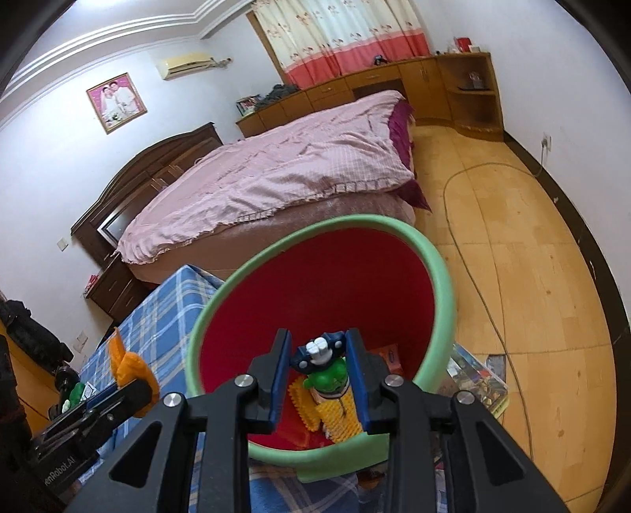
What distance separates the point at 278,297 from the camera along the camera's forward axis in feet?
1.004

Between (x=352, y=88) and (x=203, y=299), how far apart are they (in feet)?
9.278

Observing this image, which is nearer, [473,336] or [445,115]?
[473,336]

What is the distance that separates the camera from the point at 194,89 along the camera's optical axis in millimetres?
2145

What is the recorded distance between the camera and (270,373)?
8.6 centimetres

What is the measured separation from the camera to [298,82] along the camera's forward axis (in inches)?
92.47

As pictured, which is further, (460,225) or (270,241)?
(460,225)

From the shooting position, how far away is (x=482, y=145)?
4.624 ft

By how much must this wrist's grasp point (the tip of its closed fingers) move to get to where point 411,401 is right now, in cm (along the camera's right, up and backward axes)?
(2.9, -0.4, 6.4)

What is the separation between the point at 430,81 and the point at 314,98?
1362 mm

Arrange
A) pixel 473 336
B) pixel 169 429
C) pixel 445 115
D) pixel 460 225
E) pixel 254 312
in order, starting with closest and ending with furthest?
pixel 169 429, pixel 254 312, pixel 473 336, pixel 460 225, pixel 445 115

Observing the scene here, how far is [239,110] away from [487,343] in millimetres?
3885

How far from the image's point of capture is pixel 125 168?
5.178 ft

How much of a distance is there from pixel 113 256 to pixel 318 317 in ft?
6.379

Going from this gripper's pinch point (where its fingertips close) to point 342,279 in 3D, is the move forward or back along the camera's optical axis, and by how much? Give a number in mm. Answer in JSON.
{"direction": "forward", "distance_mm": 171}

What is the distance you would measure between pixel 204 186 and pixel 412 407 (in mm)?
1656

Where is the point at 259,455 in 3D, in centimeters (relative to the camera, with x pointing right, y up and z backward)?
(-3.7, -11.8, -12.2)

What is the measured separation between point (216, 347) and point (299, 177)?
53.1 cm

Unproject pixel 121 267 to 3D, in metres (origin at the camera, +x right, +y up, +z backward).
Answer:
(-1.497, 0.051, -1.414)

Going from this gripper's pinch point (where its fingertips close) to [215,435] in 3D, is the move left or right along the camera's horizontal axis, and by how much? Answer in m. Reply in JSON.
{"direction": "left", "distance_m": 0.029}

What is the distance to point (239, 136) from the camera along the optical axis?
2.937 meters

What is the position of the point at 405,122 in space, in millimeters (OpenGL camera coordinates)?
(567, 967, -1252)

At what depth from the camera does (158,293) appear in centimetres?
41.0

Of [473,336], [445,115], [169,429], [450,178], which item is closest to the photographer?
[169,429]

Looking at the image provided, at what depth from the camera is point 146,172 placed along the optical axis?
5.914ft

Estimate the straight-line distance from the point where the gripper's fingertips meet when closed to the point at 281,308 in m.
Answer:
0.189

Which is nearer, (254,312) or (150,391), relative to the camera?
(150,391)
